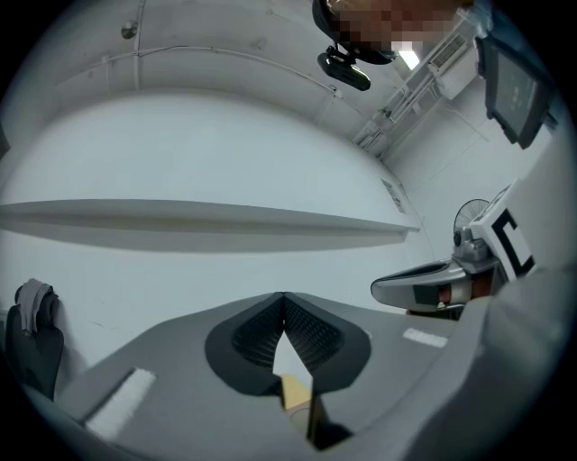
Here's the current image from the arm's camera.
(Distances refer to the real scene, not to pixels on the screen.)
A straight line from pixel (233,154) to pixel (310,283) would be 822 millimetres long.
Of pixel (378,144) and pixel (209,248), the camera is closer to pixel (209,248).
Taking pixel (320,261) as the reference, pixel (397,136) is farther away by 1152 millimetres.
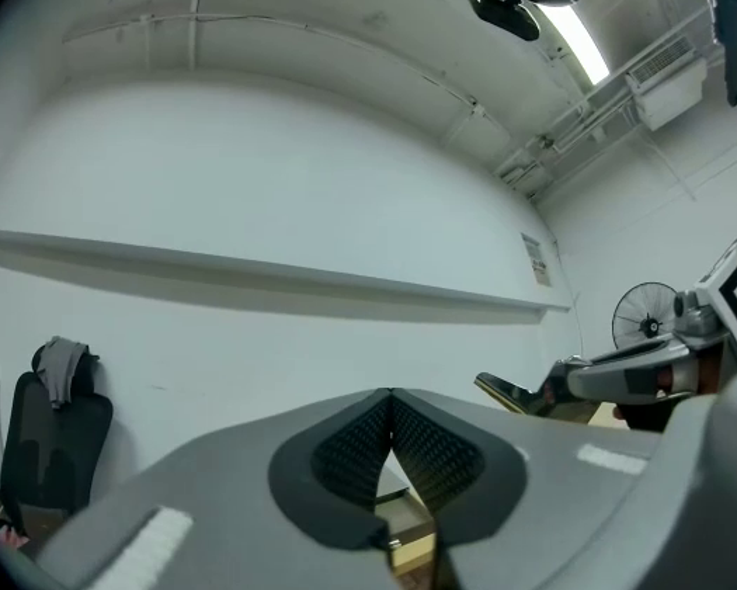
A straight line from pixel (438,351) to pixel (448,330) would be 157 millimetres long.
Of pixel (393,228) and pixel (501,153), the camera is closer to pixel (393,228).
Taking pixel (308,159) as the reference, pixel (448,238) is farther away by 217 millimetres.
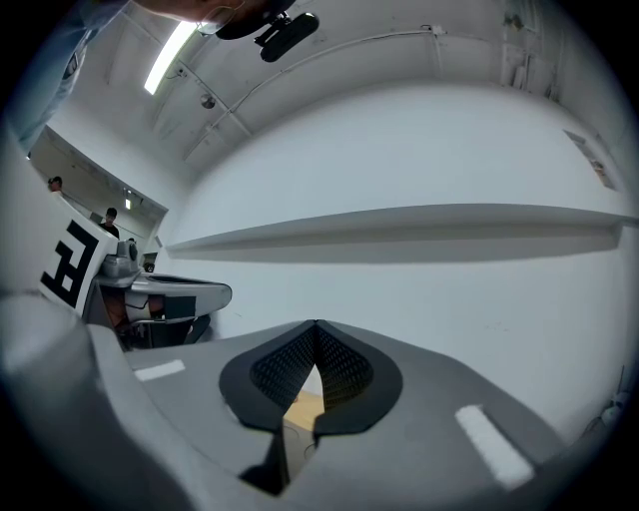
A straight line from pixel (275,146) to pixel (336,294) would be 1310 millimetres long.
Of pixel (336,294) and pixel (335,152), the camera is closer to pixel (336,294).
